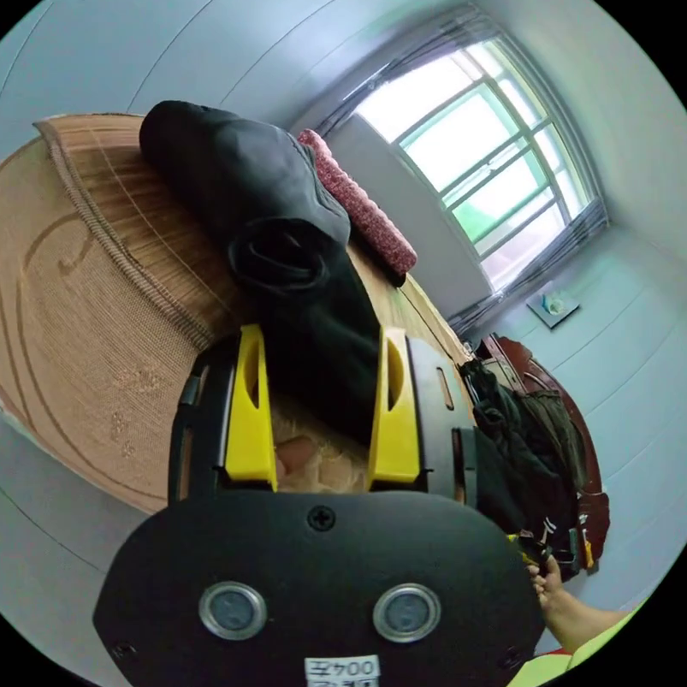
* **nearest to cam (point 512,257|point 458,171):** point 458,171
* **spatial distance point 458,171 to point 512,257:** 1.34 m
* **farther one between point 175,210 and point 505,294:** point 505,294
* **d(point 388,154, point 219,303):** 2.79 m
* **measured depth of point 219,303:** 0.19 m
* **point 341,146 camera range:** 2.06 m
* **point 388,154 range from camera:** 2.07 m
